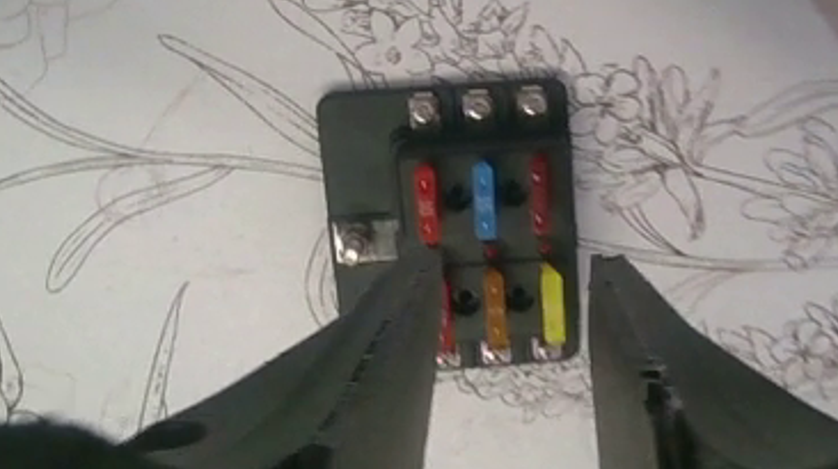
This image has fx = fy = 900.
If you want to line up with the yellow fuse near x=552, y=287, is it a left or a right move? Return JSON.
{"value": "right"}
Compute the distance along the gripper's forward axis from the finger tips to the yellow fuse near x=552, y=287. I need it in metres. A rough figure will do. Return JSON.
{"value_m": 0.05}
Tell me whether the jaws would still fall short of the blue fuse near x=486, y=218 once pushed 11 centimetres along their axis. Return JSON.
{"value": false}
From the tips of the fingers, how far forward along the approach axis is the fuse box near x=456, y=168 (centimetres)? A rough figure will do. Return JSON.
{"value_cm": 7}
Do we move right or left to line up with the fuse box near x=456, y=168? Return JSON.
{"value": "left"}
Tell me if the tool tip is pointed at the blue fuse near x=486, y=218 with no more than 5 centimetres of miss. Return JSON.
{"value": false}
